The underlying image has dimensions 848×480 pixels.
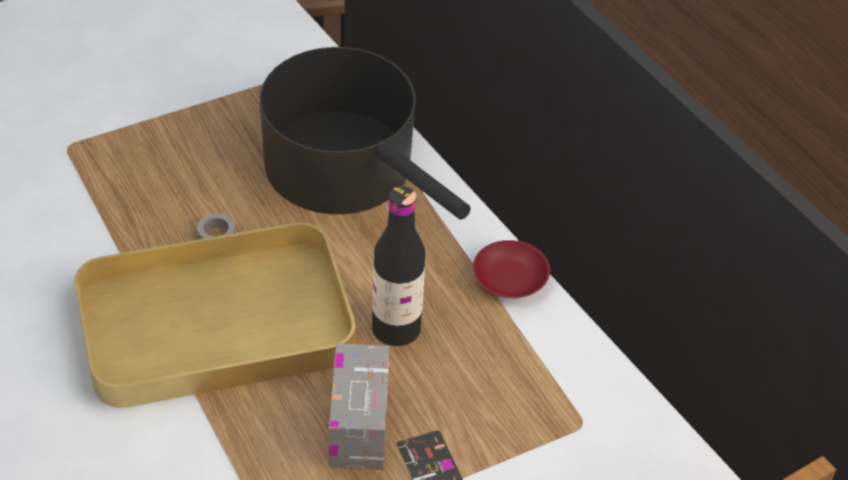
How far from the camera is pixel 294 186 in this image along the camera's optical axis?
2.152 meters

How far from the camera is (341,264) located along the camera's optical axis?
6.931 feet

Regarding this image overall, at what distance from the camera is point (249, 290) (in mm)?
2073

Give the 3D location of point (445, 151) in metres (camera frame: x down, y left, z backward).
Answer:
(-0.145, -0.035, -2.759)

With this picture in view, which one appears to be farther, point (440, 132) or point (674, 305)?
point (440, 132)

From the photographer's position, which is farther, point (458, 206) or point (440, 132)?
point (440, 132)

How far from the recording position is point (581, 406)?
1.979 m

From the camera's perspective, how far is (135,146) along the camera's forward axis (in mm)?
2239

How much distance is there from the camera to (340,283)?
204.0 cm

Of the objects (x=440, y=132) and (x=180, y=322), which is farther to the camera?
(x=440, y=132)

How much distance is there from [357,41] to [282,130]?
2.135 ft

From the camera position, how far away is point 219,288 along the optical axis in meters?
2.073

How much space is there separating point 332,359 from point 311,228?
0.196 m

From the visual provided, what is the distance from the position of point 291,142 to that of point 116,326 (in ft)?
1.026

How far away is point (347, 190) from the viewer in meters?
2.137

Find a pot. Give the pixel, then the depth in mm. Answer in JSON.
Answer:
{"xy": [342, 119], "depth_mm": 2285}

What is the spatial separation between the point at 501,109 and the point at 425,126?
0.273 metres

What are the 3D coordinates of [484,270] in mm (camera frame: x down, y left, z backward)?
(38, -76, -2106)

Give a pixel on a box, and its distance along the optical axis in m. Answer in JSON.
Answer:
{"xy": [359, 406], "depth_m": 1.868}
